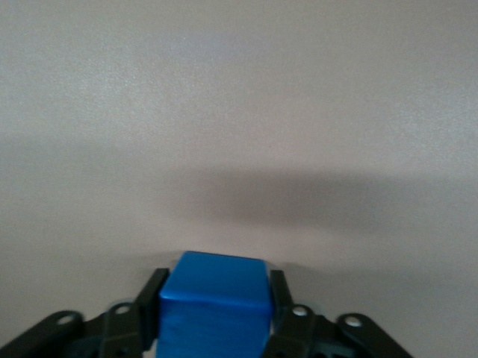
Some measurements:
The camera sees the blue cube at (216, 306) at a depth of 13 centimetres.
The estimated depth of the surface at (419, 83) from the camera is 16 centimetres.
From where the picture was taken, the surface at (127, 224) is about 17 centimetres away.
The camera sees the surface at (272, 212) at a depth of 17 centimetres.
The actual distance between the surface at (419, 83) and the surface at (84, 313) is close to 24 centimetres.
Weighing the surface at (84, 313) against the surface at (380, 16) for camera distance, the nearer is the surface at (380, 16).
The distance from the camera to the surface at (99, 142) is 16 centimetres.
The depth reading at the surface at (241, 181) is 17 centimetres.
